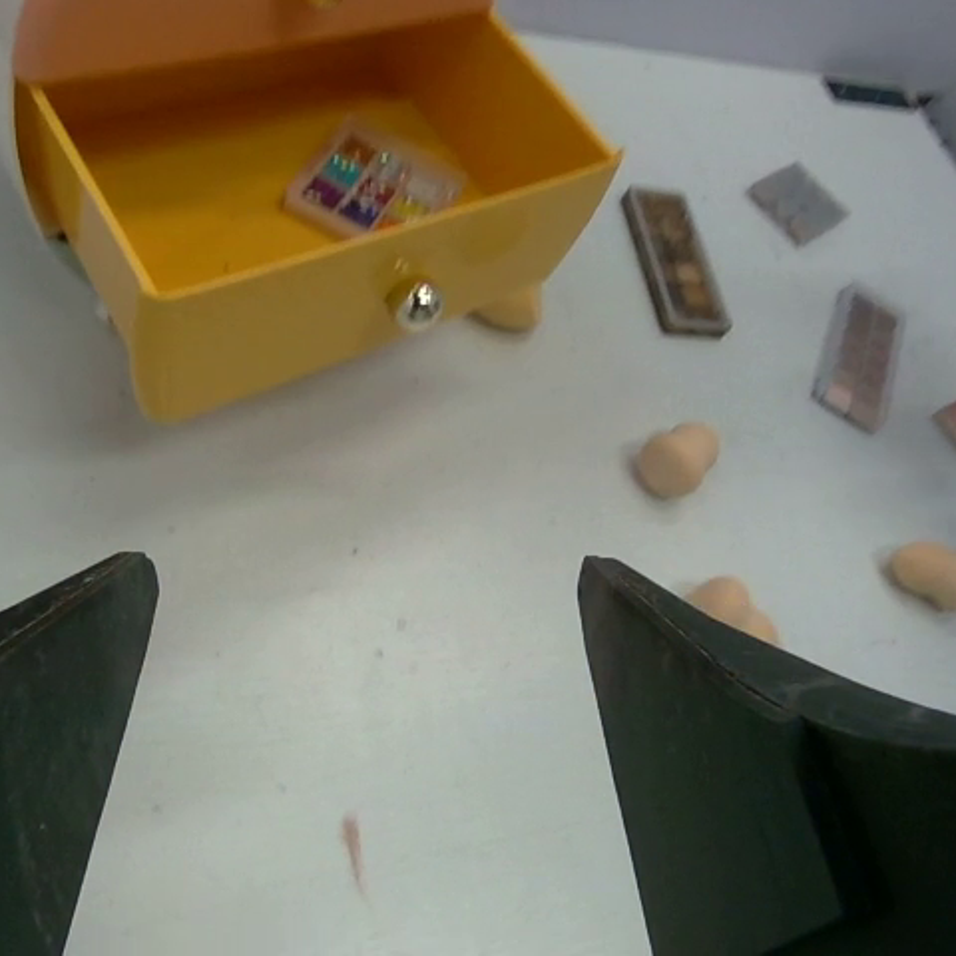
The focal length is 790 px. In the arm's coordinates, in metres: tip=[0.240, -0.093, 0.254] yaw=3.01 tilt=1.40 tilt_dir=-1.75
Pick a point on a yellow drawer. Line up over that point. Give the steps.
Yellow drawer: at (164, 168)
Going straight down, the gripper lands at: (234, 772)
Gap right in the image: about -0.070 m
Gap up in the image: about 0.249 m
Image right, in the arm's axes = (cos(yaw), sin(yaw)) = (cos(3.01), sin(3.01)) = (-0.991, 0.131)
Image up, in the arm's axes = (-sin(yaw), cos(yaw)) = (-0.131, -0.991)
Move = gap right * image right + gap up * image up = -0.070 * (-0.991, 0.131) + 0.249 * (-0.131, -0.991) = (0.037, -0.256) m
New position = tip + move = (0.240, -0.093) + (0.037, -0.256) = (0.277, -0.349) m
Distance to move = sqrt(0.037^2 + (-0.256)^2) = 0.259 m
Lined up already (within 0.02 m)? 0.259 >= 0.02, so no
